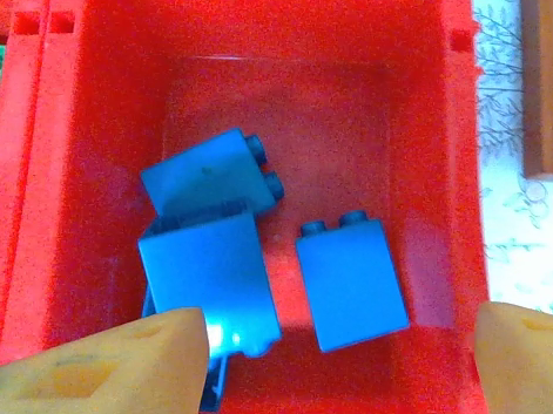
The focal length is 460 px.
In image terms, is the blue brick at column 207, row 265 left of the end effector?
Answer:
Yes
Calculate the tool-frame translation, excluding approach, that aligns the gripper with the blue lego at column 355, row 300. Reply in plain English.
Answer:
It's 0.006 m to the right and 0.041 m down in the gripper's frame.
